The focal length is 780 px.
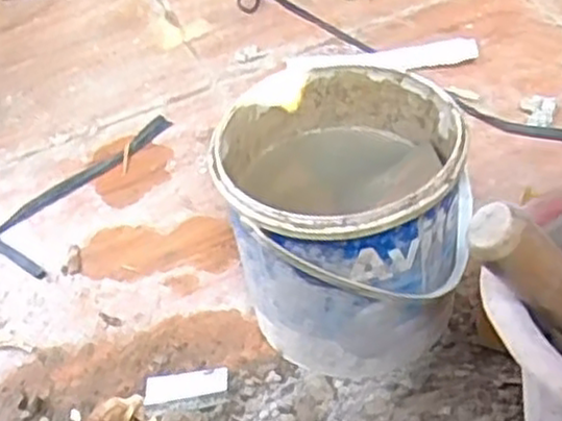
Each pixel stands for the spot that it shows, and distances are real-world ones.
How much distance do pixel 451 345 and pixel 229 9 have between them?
20.32 inches

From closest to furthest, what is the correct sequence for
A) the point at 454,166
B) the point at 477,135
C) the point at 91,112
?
the point at 454,166, the point at 477,135, the point at 91,112

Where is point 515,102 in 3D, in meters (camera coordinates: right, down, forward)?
(0.241, -0.111, 0.809)

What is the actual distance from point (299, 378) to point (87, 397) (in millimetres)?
178

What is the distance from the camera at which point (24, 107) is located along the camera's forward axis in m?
0.886

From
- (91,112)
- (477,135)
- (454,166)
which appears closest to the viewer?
(454,166)

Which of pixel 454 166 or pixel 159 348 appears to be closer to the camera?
pixel 454 166

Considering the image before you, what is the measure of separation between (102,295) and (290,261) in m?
0.248

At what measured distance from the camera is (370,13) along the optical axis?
0.930 m

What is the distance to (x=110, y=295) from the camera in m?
0.712

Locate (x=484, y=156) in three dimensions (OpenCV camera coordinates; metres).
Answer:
(0.201, -0.053, 0.776)

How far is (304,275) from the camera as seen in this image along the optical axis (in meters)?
0.546

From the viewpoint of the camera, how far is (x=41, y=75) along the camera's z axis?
2.995ft

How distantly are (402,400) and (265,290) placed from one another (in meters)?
0.134

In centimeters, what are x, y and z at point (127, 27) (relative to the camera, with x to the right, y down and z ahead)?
(-18.8, -22.4, 95.6)

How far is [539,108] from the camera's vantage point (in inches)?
31.31

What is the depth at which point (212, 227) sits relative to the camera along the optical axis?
2.473 feet

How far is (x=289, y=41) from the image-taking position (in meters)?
0.911

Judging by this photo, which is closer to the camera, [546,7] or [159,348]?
[159,348]

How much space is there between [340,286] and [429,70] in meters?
0.399

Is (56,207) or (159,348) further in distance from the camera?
(56,207)

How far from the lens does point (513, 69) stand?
84.9cm

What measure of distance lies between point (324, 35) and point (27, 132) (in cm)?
35.5
